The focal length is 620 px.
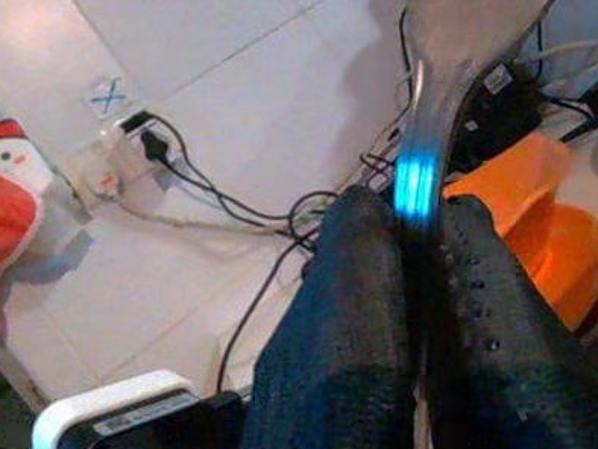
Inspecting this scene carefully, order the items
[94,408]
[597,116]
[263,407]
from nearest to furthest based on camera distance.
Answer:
1. [263,407]
2. [94,408]
3. [597,116]

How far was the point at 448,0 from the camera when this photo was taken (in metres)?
0.102

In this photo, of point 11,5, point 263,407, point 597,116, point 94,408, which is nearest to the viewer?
point 263,407

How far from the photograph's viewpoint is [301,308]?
0.073 meters

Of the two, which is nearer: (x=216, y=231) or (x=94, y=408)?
(x=94, y=408)

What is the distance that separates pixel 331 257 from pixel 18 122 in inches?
35.19

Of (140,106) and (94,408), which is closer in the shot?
(94,408)

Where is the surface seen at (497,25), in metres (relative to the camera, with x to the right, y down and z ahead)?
(0.033, -0.034, 0.097)

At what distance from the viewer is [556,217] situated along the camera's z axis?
1.354 feet

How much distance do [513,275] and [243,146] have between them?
2.815 feet

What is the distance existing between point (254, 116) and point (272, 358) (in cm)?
86.6

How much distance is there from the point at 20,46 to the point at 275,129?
36.8 cm

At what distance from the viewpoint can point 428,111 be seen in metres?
0.095

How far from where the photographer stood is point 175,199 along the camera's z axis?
0.908 meters

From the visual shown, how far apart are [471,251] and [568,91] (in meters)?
0.742

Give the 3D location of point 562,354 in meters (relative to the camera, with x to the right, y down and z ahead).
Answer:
(0.027, 0.013, 0.061)

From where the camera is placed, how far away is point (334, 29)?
92.5cm

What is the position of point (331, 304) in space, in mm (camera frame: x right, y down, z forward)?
(4, 9, 68)

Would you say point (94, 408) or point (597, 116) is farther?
point (597, 116)

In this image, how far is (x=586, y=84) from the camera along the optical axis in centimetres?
69.3

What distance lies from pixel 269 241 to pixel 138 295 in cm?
19.8

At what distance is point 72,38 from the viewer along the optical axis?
87.8 cm

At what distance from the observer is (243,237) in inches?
36.48
